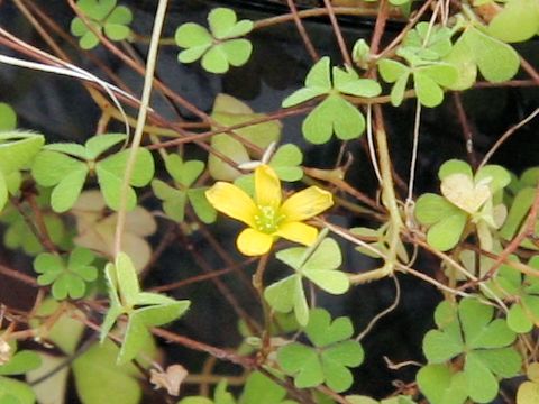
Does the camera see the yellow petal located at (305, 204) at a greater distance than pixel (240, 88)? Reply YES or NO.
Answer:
NO
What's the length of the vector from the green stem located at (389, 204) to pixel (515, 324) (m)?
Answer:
0.020
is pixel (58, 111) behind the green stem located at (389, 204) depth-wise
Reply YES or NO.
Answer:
YES
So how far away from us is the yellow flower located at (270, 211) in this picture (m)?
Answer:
0.157
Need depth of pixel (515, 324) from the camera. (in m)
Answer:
0.158
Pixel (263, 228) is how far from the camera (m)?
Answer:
0.156
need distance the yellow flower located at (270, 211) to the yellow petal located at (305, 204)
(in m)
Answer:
0.004
